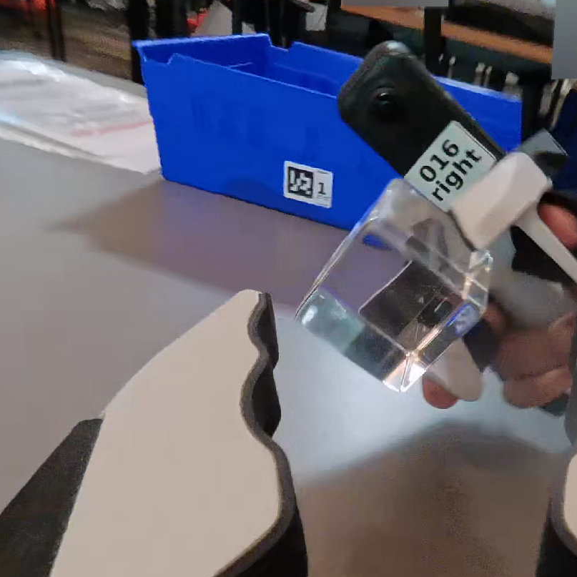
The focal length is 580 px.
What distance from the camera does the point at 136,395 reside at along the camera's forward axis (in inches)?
4.03

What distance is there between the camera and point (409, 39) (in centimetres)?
174.4

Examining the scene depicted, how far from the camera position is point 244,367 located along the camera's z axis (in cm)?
10.5

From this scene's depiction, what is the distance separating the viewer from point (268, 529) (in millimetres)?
73

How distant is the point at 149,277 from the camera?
0.39 metres

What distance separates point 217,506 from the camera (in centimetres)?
7.8

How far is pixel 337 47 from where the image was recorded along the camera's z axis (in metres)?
3.54

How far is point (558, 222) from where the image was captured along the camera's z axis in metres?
0.19

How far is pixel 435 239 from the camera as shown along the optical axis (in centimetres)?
14.8
